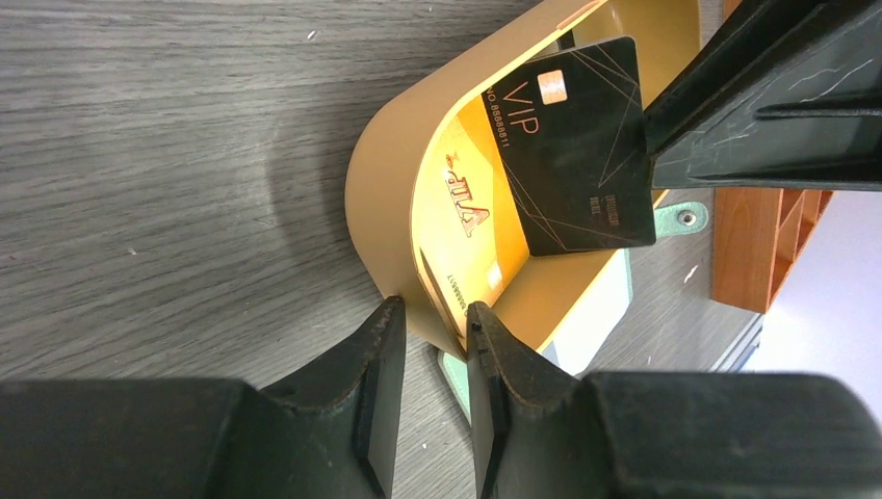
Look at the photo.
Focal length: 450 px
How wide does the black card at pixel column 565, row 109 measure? Approximately 53 mm.
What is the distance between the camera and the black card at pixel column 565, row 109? Approximately 165 mm.
